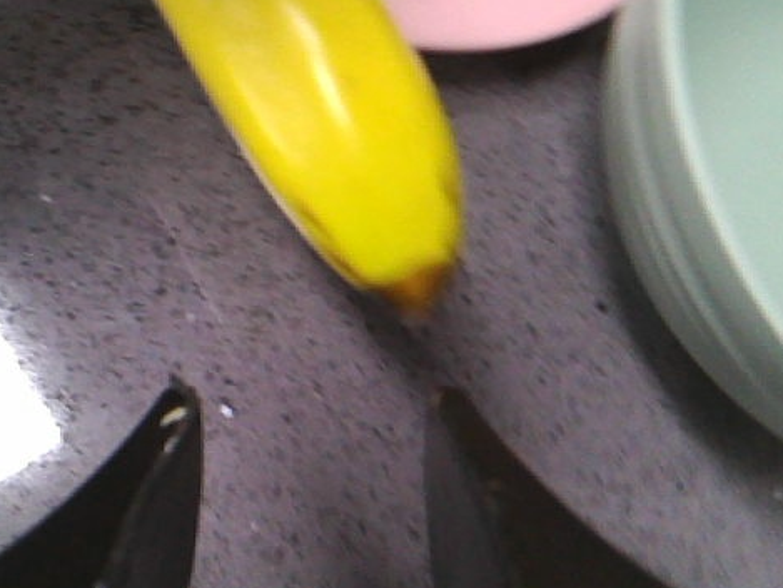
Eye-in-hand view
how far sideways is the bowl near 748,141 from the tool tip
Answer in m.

right by 0.139 meters

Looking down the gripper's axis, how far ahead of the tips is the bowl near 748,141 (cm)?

15.6 centimeters

